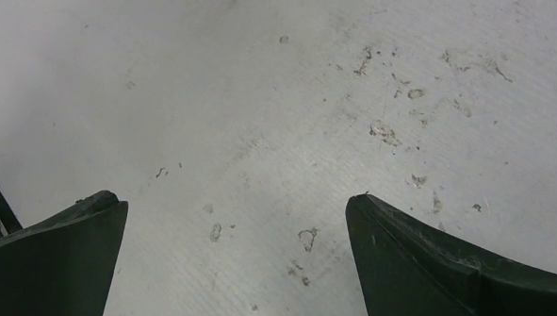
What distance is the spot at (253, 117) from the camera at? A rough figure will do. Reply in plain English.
Around 28cm.
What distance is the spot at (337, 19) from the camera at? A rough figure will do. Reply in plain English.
Around 29cm.
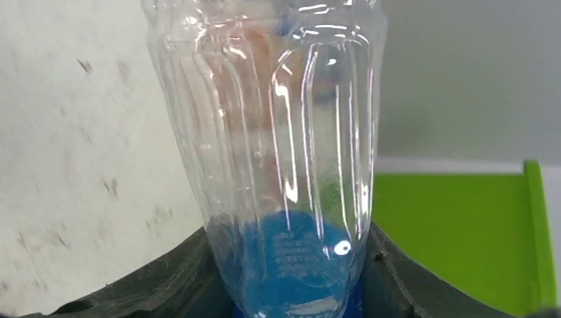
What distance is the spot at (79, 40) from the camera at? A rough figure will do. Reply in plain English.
Around 32cm.
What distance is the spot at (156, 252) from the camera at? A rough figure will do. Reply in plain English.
Around 41cm.
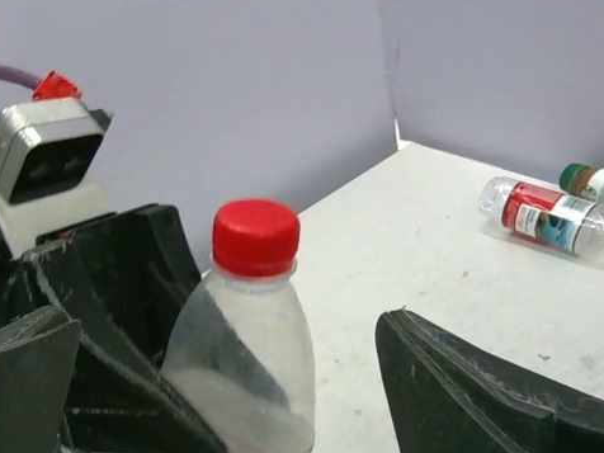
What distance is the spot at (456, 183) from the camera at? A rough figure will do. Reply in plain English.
Around 89cm.
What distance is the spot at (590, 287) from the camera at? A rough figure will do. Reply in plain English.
Around 65cm.
